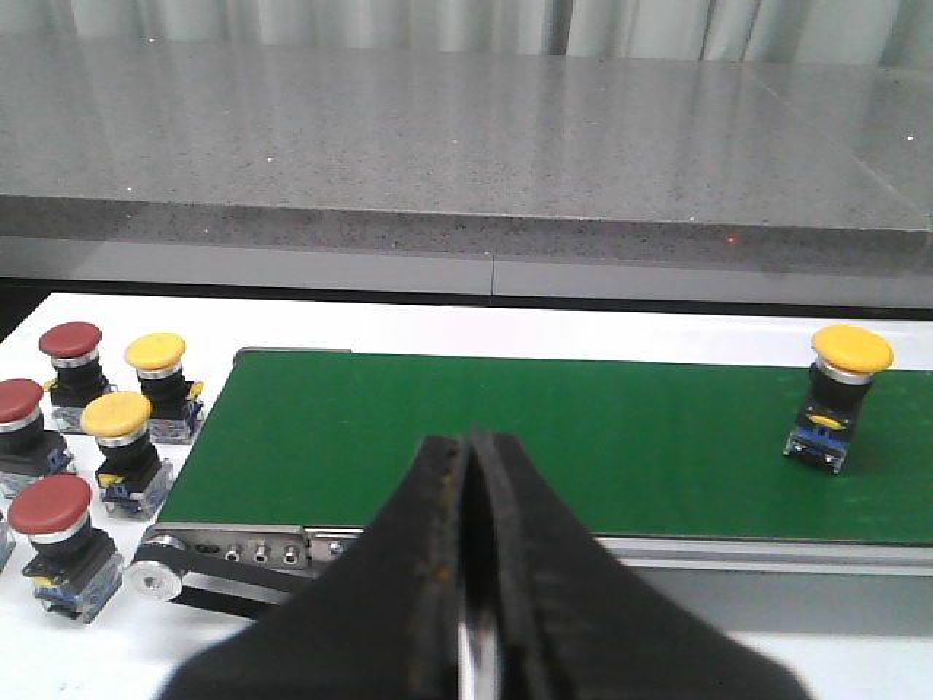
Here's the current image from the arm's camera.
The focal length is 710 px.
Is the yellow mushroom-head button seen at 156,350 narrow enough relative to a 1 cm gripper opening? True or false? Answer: False.
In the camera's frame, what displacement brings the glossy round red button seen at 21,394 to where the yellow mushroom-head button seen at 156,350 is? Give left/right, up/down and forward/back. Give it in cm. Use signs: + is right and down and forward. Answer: [6.2, -2.4, 4.5]
